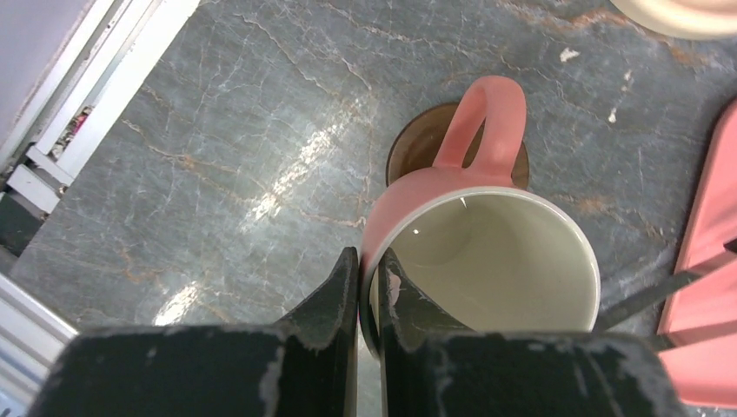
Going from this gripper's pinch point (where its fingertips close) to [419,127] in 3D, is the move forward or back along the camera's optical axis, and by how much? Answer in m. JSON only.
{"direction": "forward", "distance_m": 0.083}

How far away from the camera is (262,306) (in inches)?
10.94

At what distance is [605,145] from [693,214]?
0.07 metres

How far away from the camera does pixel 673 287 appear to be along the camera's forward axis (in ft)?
0.77

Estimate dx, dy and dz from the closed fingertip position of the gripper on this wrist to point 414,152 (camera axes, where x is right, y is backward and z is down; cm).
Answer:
(2.7, -8.6, -5.4)

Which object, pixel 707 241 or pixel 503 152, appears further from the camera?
pixel 707 241

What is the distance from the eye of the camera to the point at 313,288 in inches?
10.70

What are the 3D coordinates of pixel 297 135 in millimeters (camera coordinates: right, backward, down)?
(-50, -244, -48)

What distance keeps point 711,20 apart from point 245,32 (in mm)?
262

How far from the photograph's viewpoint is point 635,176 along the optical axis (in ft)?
0.78

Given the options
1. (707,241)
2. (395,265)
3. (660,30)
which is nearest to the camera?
(395,265)

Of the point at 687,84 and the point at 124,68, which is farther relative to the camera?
the point at 124,68

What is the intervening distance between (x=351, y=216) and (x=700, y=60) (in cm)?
23.1

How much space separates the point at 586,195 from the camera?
0.800 feet

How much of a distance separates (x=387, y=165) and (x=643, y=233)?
177 millimetres

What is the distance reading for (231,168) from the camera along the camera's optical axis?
0.827ft

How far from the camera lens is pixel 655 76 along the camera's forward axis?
0.733 ft

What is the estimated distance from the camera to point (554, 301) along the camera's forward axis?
14.4 centimetres

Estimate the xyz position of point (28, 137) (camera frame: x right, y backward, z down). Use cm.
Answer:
(-25.5, -27.4, -5.3)

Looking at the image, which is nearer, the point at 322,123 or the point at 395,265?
the point at 395,265

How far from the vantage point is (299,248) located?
0.27m

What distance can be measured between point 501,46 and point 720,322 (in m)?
0.24

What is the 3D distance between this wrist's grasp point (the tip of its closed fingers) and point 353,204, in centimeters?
10.8

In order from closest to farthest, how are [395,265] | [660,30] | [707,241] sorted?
1. [395,265]
2. [660,30]
3. [707,241]

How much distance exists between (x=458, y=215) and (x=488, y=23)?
0.384 ft

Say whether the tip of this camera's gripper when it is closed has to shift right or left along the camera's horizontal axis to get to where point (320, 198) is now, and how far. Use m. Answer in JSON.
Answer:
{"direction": "left", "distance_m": 0.035}

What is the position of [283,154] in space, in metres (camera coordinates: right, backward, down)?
(-0.060, -0.248, -0.037)
